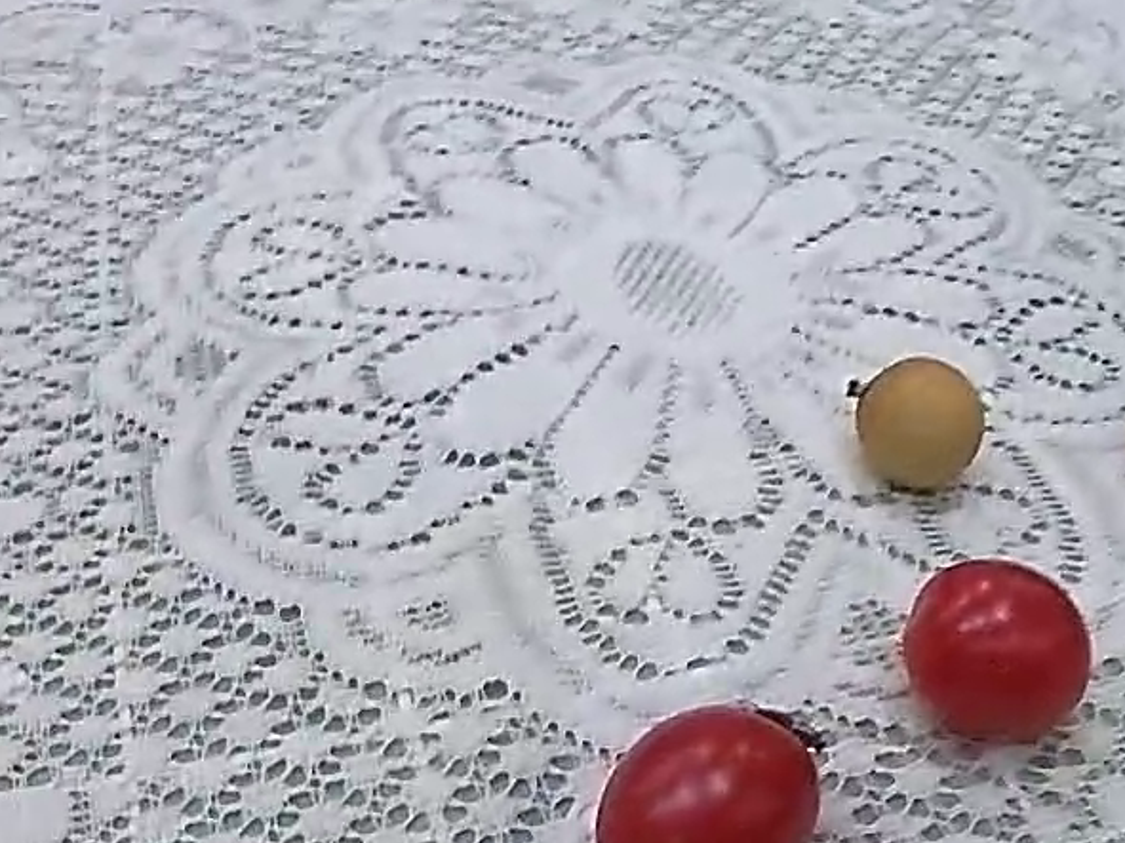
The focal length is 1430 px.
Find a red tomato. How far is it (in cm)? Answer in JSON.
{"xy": [710, 805], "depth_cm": 19.7}
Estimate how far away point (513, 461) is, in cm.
27.8
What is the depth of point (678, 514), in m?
0.273
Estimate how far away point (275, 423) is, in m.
0.281
